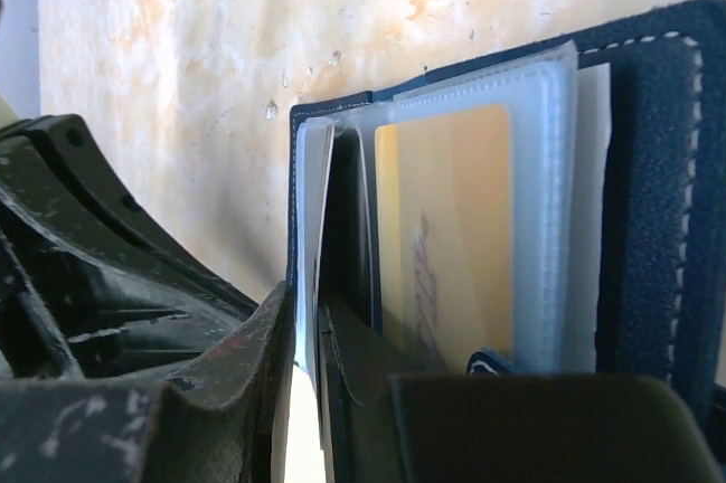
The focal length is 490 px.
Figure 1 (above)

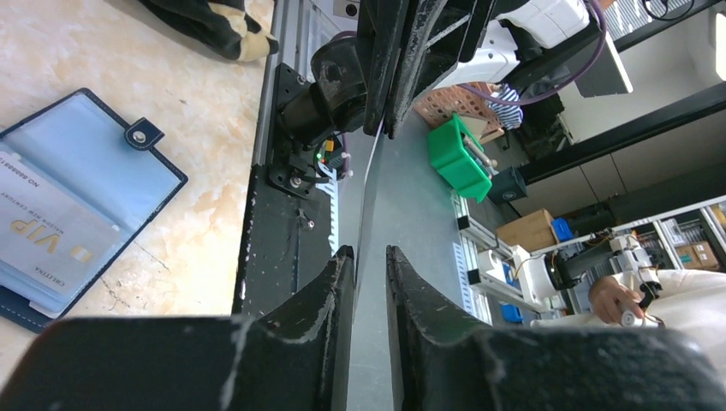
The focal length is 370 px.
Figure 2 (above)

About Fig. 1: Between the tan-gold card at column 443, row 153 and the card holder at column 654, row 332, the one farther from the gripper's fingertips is the card holder.
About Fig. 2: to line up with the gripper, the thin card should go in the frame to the right.
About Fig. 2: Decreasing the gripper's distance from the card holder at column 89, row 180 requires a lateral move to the left.
